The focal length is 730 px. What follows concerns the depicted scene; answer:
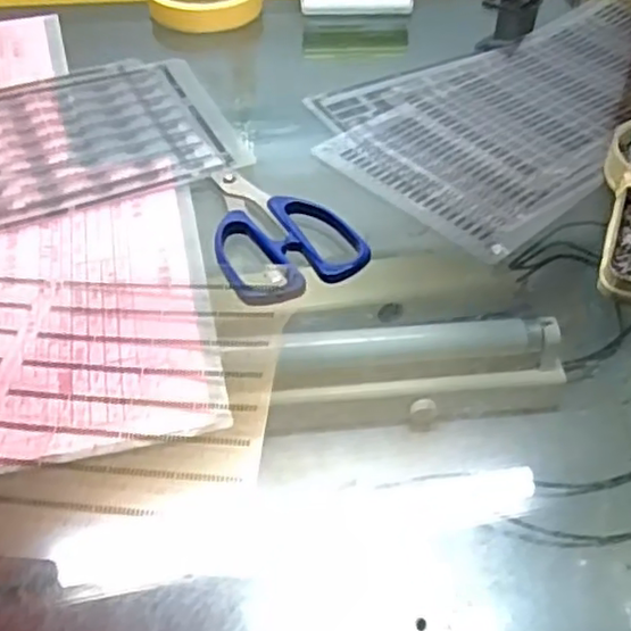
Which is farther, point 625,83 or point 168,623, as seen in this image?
point 625,83

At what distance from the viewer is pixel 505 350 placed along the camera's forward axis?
0.524 meters

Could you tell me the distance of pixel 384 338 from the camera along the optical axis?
20.76 inches

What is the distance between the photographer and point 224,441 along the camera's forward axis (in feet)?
1.068

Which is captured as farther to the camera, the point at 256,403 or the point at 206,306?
the point at 206,306

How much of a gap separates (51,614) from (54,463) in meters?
0.065

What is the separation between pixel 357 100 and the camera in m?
0.527

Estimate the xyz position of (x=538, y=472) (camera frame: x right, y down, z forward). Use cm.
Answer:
(15.6, 10.9, 51.1)

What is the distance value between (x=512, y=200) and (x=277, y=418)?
0.707 ft

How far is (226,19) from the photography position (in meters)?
0.629

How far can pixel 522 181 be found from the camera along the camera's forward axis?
0.461m

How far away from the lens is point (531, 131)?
50.5 cm

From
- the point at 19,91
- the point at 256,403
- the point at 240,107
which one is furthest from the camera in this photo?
the point at 240,107

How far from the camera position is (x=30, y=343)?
0.365m

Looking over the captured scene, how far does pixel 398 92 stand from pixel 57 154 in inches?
9.61

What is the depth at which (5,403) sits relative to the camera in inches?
13.33

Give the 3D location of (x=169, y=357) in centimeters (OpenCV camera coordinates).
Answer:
(-6.9, 2.0, 35.6)

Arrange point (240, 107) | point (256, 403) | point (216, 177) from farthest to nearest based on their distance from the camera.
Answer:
point (240, 107) > point (216, 177) > point (256, 403)

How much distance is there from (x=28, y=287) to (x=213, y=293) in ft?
0.317

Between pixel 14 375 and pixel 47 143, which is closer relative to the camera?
pixel 14 375

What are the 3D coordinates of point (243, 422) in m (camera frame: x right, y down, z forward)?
(-0.032, 0.047, 0.330)

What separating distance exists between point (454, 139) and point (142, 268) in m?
0.232

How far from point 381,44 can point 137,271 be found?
15.24 inches
